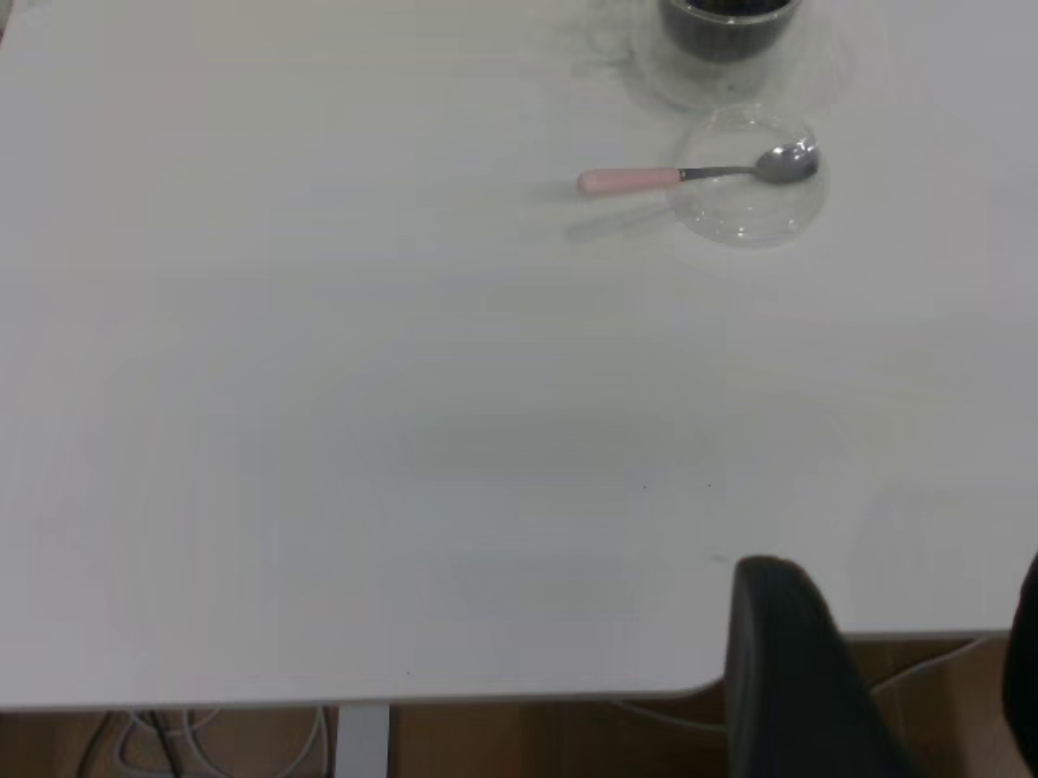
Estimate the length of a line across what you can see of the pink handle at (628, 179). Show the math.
Actual size ≈ 5.8 cm
Edge pixels: (578, 184), (679, 176)
Apparent size = sqrt((679 - 578)^2 + (184 - 176)^2) = 101 px
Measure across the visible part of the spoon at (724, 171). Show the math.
Actual size ≈ 13.5 cm
Edge pixels: (582, 192), (820, 158)
Apparent size = sqrt((820 - 582)^2 + (192 - 158)^2) = 240 px
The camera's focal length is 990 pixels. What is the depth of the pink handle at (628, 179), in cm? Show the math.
Distance = focal length * actual size / apparent size = 990 * 5.8 / 101 = 56.9 cm
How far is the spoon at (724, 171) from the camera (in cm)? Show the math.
Distance = focal length * actual size / apparent size = 990 * 13.5 / 240 = 55.7 cm
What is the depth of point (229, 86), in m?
0.595
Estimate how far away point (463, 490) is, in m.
0.488
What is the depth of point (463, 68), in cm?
60.0
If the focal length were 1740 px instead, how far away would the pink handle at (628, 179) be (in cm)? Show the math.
Distance = focal length * actual size / apparent size = 1740 * 5.8 / 101 = 99.9 cm
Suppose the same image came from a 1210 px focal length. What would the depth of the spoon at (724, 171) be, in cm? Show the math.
Distance = focal length * actual size / apparent size = 1210 * 13.5 / 240 = 68.1 cm
